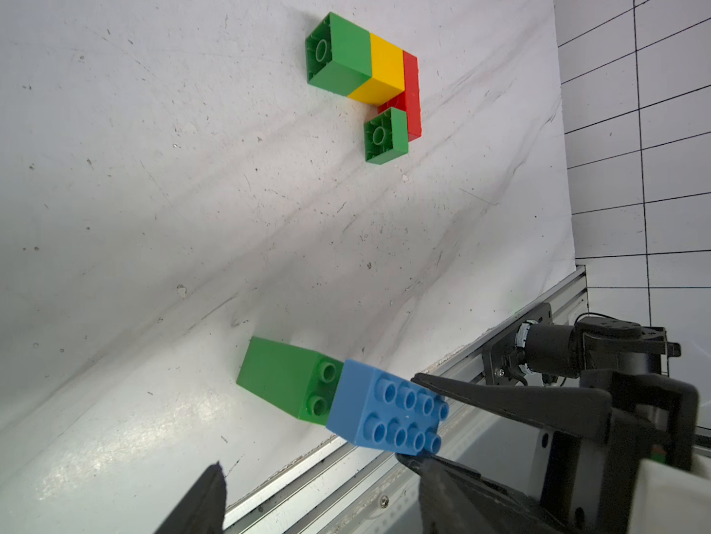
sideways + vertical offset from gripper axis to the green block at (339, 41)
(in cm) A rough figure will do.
Move the gripper 2 centimeters right and 13 centimeters up.
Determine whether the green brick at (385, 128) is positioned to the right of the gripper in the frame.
yes
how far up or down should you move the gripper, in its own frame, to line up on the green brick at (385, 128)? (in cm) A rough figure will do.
In the gripper's own frame, the vertical correction needed to align with the green brick at (385, 128) is 8 centimeters up.
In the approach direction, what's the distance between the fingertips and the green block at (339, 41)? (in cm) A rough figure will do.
It's 22 centimeters.
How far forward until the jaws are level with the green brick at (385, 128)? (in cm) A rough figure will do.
24 centimeters in the pointing direction.
